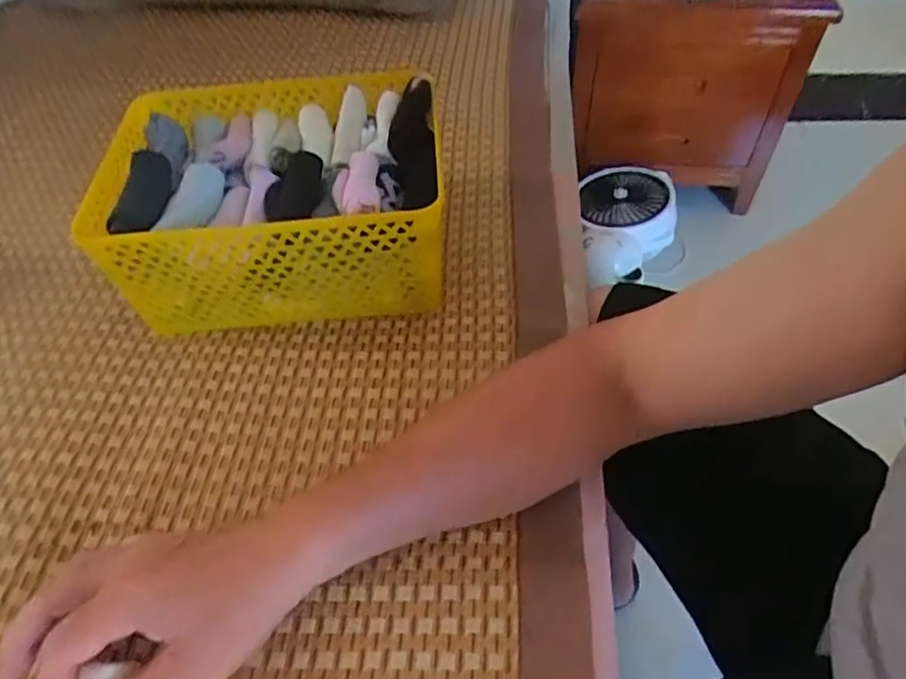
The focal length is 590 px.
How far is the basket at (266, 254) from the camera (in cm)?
53.3
